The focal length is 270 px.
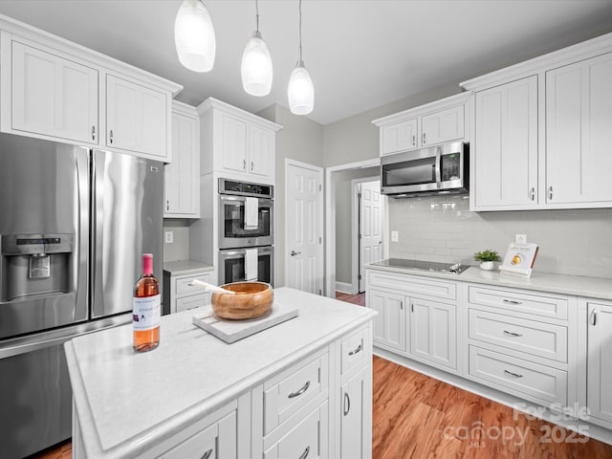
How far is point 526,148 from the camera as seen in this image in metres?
2.17

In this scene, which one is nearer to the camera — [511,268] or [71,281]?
[71,281]

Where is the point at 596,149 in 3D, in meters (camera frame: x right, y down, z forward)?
(2.04, -0.56, 1.91)

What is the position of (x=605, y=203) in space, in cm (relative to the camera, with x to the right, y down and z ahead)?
(207, -18, 187)

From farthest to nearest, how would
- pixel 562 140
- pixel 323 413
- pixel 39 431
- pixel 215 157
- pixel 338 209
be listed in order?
pixel 338 209
pixel 215 157
pixel 562 140
pixel 39 431
pixel 323 413

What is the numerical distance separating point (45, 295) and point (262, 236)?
72.5 inches

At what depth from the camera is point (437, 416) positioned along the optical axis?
6.33 ft

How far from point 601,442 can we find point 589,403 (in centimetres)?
25

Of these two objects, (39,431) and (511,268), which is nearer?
(39,431)

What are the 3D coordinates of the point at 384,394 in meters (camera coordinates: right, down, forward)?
(0.64, 1.33, 2.18)

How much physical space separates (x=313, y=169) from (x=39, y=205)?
287 centimetres

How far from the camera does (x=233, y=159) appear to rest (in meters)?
2.87

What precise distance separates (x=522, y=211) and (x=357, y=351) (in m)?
2.22

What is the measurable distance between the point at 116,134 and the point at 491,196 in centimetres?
306

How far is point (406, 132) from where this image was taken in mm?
2814

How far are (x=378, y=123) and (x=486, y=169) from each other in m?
1.20

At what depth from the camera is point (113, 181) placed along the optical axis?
189 centimetres

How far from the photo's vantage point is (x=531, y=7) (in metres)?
1.87

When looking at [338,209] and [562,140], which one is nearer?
[562,140]

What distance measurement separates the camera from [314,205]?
384 cm

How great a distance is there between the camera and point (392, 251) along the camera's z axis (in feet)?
10.8

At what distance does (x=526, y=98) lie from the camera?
7.06 ft

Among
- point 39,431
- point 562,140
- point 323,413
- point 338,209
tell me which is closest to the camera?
point 323,413
